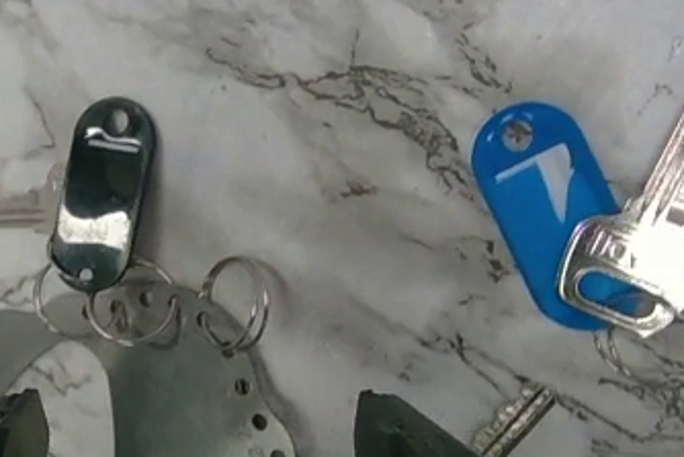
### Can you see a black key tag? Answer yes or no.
yes

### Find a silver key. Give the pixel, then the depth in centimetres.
(664, 236), 15.5 cm

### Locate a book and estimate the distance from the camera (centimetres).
This photo doesn't show any book.

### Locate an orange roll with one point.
I can't see the orange roll here.

